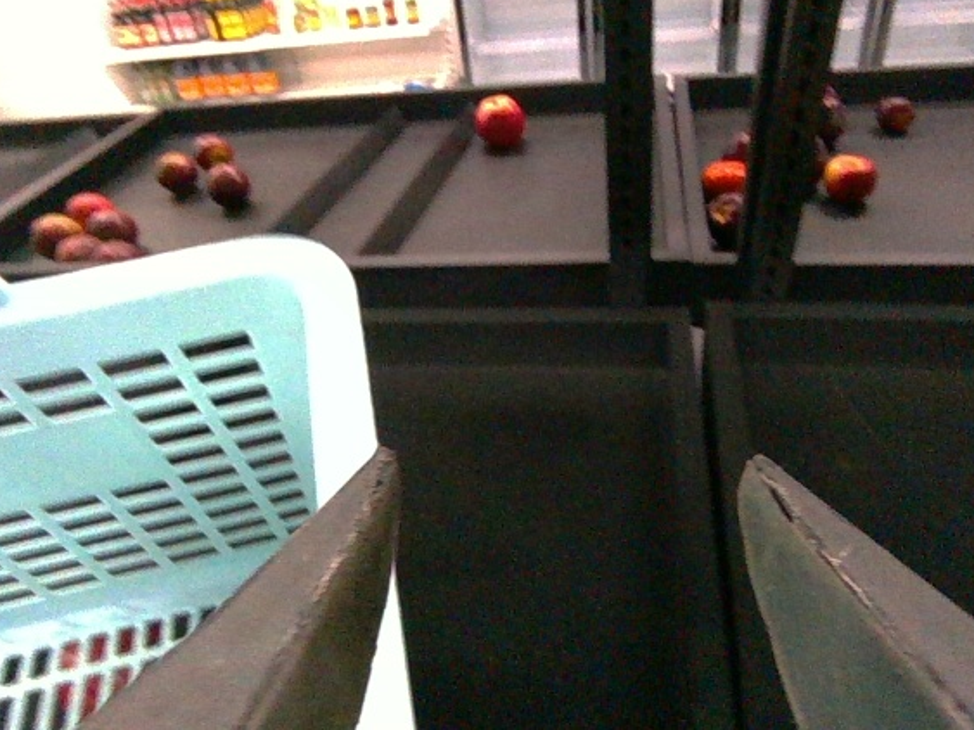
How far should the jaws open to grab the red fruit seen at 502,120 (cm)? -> about 10 centimetres
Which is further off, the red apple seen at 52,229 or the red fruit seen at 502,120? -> the red fruit
